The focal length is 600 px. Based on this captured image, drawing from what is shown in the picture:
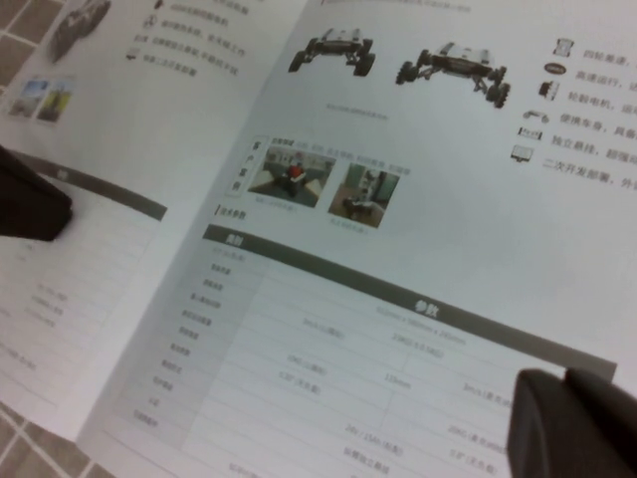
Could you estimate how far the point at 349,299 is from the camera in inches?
9.43

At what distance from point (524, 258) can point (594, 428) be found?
0.14 m

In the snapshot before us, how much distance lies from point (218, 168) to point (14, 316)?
0.12 metres

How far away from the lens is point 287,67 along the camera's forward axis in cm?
30.4

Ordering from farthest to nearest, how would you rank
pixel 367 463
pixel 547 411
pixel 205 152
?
pixel 205 152
pixel 367 463
pixel 547 411

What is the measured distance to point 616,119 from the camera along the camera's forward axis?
0.24 meters

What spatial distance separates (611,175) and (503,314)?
6.9cm

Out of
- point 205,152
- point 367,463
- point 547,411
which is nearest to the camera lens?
point 547,411

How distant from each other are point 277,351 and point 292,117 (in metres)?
0.11

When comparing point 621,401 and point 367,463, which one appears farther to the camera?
point 367,463

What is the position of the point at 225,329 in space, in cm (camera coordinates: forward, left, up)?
(25.3, 3.8, -3.2)

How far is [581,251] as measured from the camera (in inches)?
8.73

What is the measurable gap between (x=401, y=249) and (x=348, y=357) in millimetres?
48

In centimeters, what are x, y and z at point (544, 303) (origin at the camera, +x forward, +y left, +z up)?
(21.8, -8.2, -1.8)

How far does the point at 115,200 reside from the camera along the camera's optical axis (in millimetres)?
301

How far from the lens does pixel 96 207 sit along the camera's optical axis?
0.30m

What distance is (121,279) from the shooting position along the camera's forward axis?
0.28 m

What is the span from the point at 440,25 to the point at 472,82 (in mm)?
37

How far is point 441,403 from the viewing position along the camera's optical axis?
214 millimetres

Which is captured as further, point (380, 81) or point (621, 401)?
point (380, 81)

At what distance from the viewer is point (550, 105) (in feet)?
0.81

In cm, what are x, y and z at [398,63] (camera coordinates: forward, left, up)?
(27.8, -3.7, 8.7)

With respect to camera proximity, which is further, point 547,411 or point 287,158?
point 287,158
